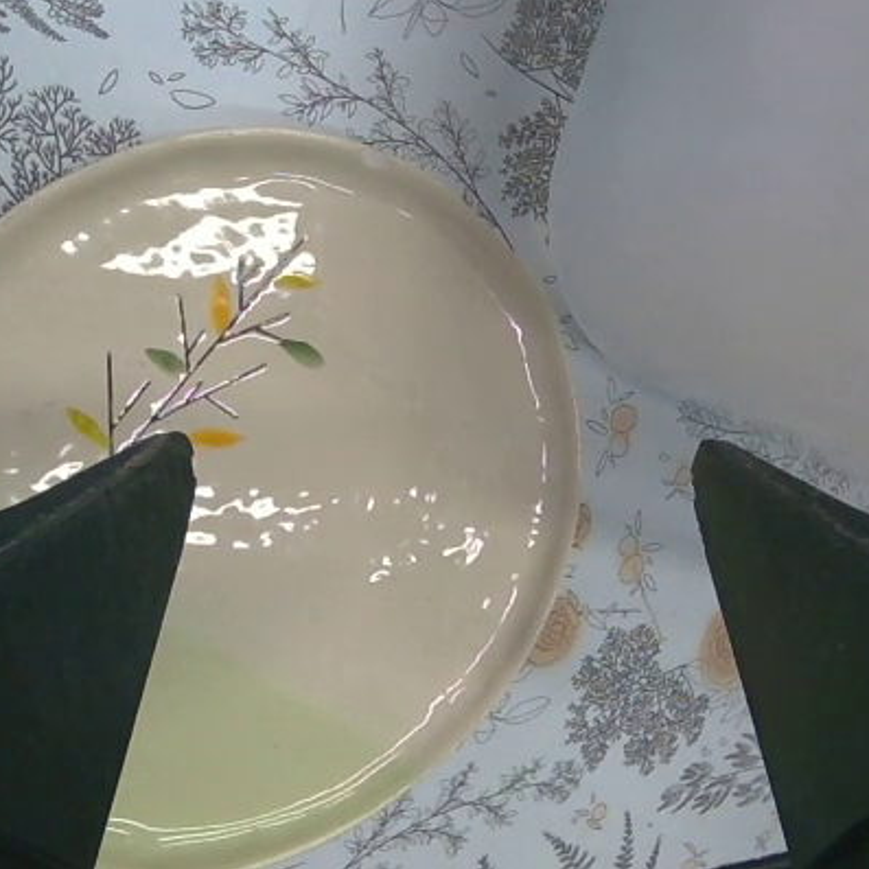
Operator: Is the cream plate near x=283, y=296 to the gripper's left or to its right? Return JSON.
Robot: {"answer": "left"}
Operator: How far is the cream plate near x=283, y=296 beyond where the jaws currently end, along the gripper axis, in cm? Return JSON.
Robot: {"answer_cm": 8.1}
